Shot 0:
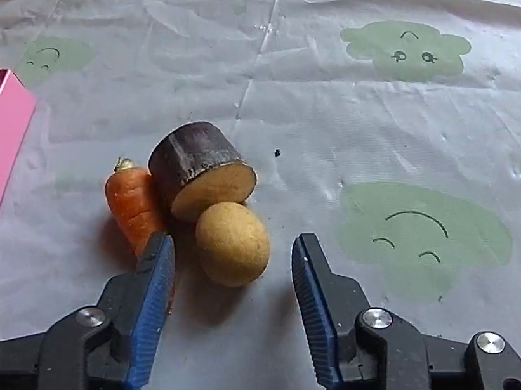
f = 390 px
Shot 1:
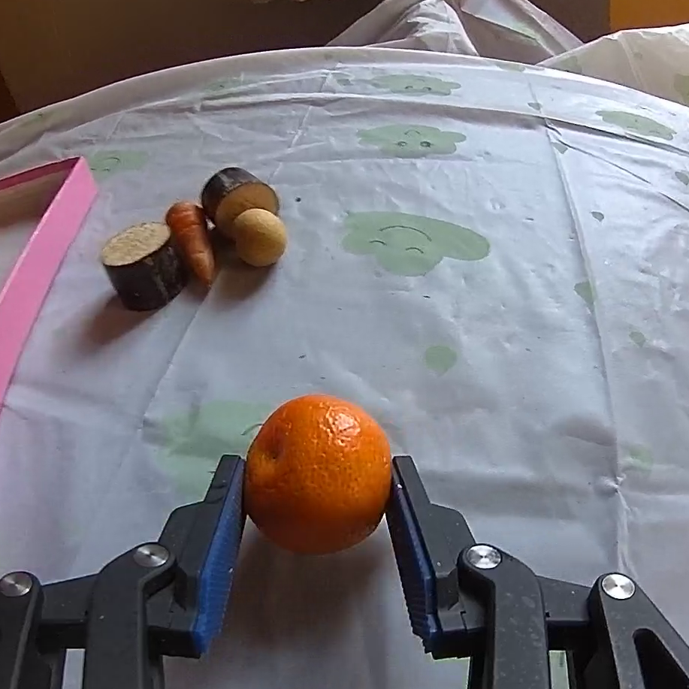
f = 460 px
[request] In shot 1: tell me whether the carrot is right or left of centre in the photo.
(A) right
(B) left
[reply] B
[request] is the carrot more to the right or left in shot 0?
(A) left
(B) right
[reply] A
